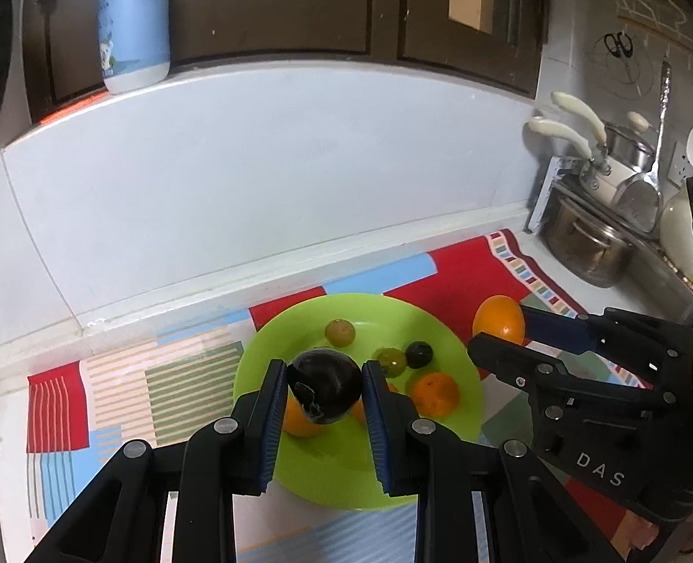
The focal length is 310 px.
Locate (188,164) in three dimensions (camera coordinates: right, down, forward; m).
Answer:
(-0.124, -0.094, 0.210)

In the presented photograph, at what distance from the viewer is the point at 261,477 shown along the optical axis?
0.06 meters

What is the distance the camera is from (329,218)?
1.036 ft

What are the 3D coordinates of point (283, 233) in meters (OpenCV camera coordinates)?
(-0.062, -0.048, 0.300)

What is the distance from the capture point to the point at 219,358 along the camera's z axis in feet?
0.88

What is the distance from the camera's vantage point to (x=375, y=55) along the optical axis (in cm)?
28.2

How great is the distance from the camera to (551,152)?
0.45m

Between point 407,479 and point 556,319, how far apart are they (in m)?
0.13

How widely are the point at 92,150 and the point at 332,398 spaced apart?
0.779 ft

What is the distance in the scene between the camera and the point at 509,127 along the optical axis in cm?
36.3

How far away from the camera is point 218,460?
5.9 cm

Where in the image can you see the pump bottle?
[134,19]

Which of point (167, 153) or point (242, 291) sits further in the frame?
point (242, 291)

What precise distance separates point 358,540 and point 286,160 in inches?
12.22

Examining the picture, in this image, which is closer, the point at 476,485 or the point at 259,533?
the point at 476,485

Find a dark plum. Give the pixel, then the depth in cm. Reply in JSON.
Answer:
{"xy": [324, 385], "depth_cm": 10.3}

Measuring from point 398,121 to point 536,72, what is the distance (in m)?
0.41

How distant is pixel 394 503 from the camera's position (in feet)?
0.56

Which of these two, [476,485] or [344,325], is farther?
[344,325]
